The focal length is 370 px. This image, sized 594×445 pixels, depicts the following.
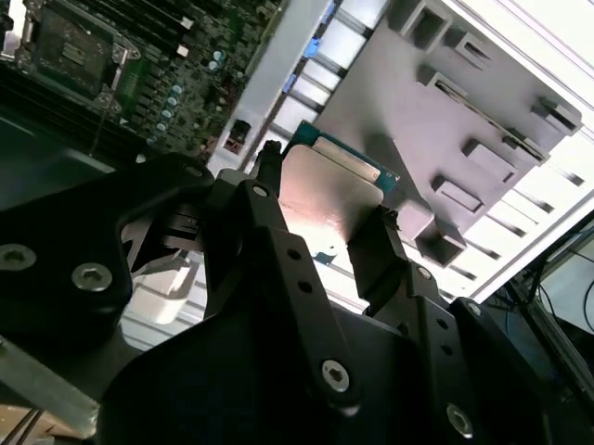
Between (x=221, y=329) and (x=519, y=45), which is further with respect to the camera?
(x=519, y=45)

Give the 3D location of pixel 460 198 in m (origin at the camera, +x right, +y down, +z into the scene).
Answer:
(0.176, -0.023, 0.391)

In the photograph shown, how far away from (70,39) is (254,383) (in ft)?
1.195

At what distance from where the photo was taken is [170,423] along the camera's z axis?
0.052 m

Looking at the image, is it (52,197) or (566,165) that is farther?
(566,165)

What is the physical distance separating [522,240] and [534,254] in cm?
2.9

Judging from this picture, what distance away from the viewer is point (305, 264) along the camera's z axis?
8.5cm

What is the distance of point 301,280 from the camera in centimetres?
7.9

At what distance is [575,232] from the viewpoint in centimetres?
114.9

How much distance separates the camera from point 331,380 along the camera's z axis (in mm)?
61

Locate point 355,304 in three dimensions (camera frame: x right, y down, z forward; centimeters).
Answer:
(8.3, 11.4, 50.3)

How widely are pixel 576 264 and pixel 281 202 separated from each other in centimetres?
156.5

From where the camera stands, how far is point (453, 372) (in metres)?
0.077

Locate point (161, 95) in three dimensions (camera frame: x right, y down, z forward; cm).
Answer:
(-12.3, -11.6, 33.9)

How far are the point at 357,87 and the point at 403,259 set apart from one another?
0.262 m

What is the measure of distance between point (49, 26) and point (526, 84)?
0.426 m

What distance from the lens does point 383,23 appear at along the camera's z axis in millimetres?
317

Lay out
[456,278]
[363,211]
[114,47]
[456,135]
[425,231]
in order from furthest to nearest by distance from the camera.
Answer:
[456,278]
[425,231]
[456,135]
[114,47]
[363,211]

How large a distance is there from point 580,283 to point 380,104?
4.780 ft

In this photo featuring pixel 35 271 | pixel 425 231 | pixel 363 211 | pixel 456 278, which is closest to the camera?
pixel 35 271

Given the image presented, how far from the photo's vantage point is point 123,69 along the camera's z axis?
0.327 m

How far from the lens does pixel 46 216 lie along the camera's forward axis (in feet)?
0.232

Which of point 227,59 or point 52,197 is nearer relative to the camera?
point 52,197
